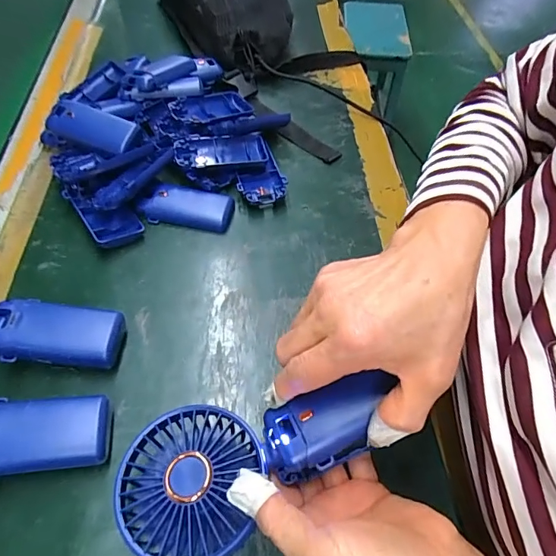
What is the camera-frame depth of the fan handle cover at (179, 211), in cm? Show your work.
Edges: (138, 200), (233, 215)
Real size across the view ≈ 9.4 cm
Size in pixels = √((233 − 138)² + (215 − 200)²) = 96 px
Focal length ≈ 430 px
Distance from the camera = focal length × real size ÷ size in pixels = 430 × 9.4 ÷ 96 = 42.1 cm
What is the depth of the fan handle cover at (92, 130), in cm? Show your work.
Edges: (50, 112), (131, 143)
Real size across the view ≈ 8.8 cm
Size in pixels = √((131 − 50)² + (143 − 112)²) = 87 px
Distance from the camera = focal length × real size ÷ size in pixels = 430 × 8.8 ÷ 87 = 43.5 cm
